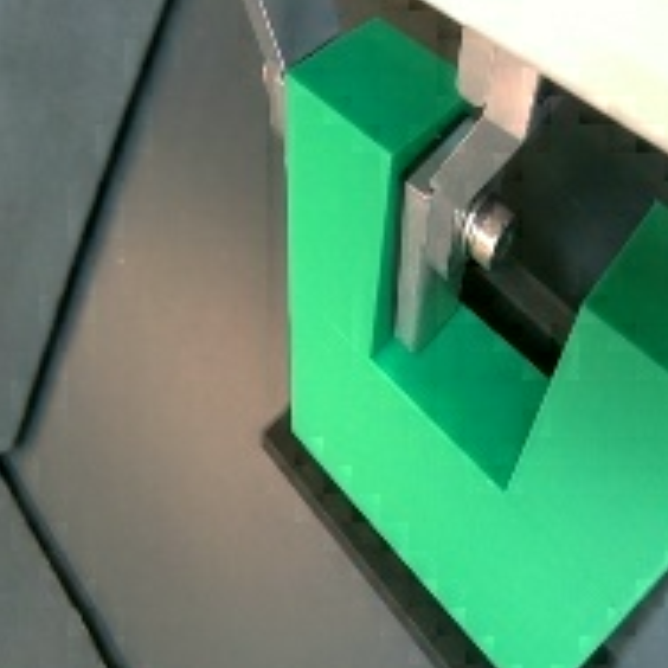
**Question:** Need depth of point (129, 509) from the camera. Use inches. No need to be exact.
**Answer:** 11 inches or so.

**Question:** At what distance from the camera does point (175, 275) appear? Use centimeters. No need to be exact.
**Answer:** 26 centimeters or so.

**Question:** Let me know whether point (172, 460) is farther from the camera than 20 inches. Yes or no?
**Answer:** No.

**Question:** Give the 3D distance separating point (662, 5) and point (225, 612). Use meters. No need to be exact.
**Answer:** It's about 0.24 meters.

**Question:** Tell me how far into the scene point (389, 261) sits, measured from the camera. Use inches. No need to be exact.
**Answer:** Roughly 5 inches from the viewpoint.

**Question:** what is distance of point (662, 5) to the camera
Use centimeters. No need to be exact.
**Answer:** 6 centimeters.

